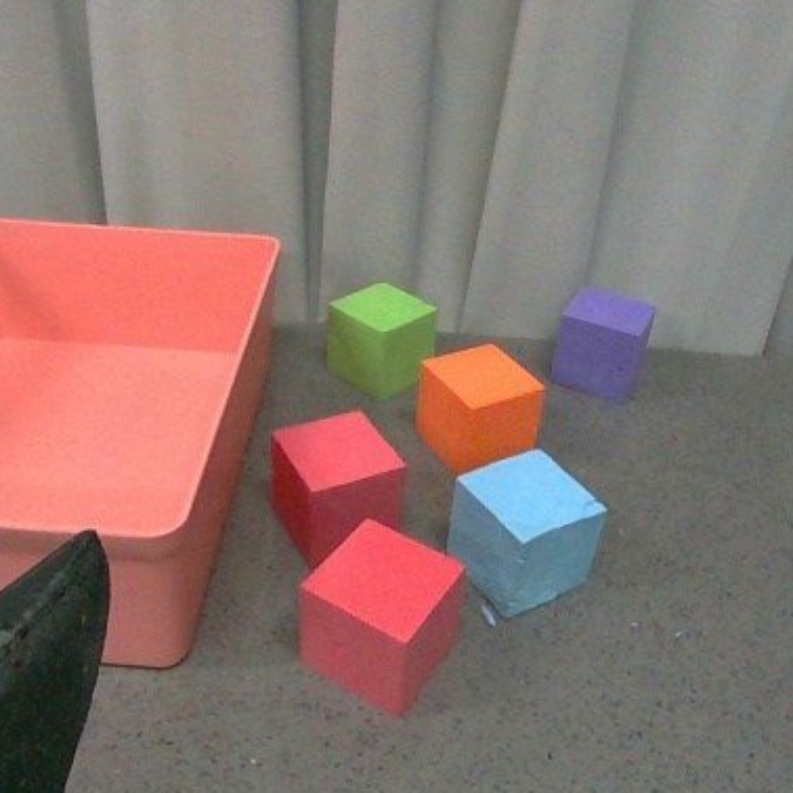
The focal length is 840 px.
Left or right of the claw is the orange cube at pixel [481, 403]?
Right.
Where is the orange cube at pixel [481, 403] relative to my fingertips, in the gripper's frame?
5.9 cm to the right, 19.5 cm down, 38.4 cm forward.
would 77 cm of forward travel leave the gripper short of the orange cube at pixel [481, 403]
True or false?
False.
